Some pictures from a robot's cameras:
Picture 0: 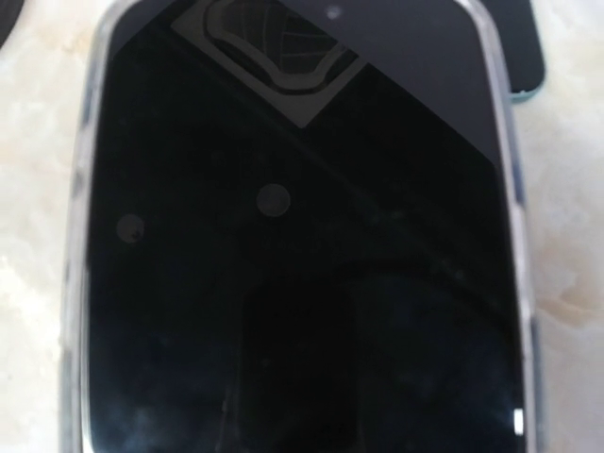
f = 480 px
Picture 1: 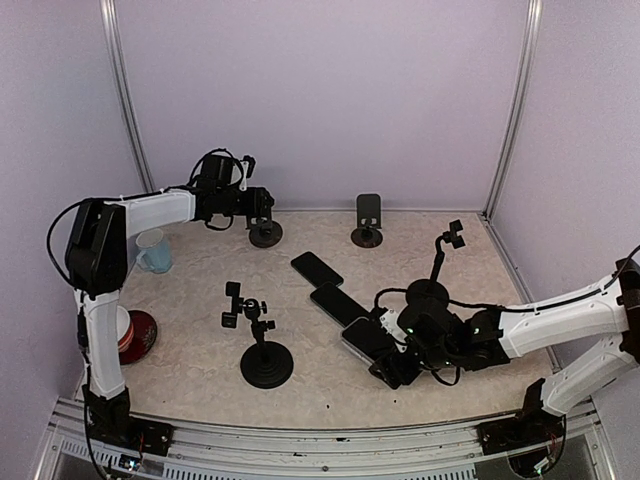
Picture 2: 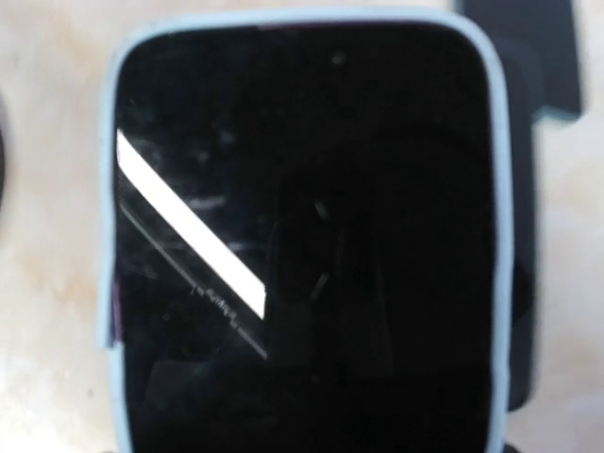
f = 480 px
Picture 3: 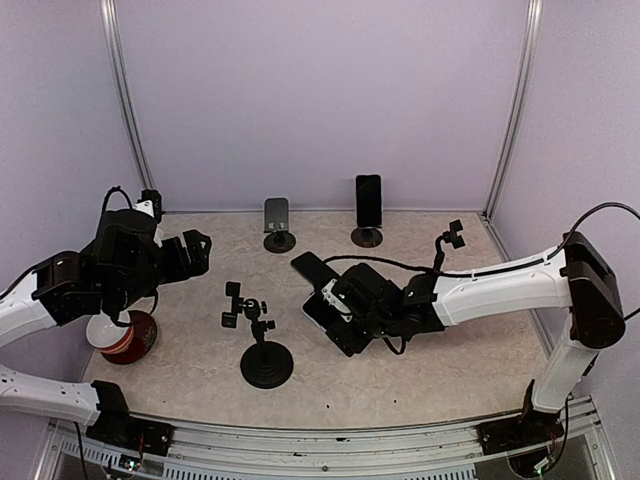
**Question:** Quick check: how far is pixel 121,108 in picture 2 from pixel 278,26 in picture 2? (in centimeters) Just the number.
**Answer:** 3.3

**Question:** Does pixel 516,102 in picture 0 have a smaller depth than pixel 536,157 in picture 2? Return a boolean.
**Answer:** True

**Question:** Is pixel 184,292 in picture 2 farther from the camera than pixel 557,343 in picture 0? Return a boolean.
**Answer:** False

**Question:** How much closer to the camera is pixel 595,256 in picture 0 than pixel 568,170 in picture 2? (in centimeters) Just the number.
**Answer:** 6.0

